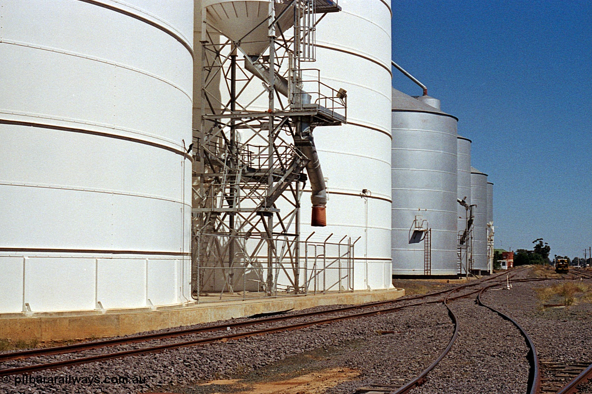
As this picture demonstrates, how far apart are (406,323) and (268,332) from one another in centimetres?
489

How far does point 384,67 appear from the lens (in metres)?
35.3

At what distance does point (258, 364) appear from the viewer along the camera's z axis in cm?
1323

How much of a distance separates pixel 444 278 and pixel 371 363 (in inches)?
1614

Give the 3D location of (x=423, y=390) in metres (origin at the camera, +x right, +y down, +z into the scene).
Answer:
(1.82, 2.76, 9.95)

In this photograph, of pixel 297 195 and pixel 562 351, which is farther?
pixel 297 195

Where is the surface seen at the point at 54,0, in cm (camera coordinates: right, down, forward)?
(-566, -461, 1640)

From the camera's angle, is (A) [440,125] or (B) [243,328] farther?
(A) [440,125]

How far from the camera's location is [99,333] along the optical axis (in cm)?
1614

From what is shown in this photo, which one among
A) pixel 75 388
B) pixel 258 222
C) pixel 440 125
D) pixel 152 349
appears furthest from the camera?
pixel 440 125

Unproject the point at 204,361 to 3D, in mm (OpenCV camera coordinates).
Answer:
(-1647, 2956, 12546)

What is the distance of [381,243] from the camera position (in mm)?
34436

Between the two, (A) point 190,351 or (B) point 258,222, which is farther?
(B) point 258,222

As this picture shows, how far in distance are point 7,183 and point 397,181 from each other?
1516 inches

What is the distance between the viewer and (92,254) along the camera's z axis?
16663mm

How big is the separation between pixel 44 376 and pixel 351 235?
22.1 metres

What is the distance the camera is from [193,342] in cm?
1433

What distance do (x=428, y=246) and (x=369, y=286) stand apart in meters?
19.7

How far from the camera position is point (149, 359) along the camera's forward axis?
12.2 m

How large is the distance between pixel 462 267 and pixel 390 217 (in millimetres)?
30408

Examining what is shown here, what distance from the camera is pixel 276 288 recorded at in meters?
28.3

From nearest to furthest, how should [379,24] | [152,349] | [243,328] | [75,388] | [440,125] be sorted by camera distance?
1. [75,388]
2. [152,349]
3. [243,328]
4. [379,24]
5. [440,125]

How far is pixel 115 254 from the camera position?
17226 millimetres
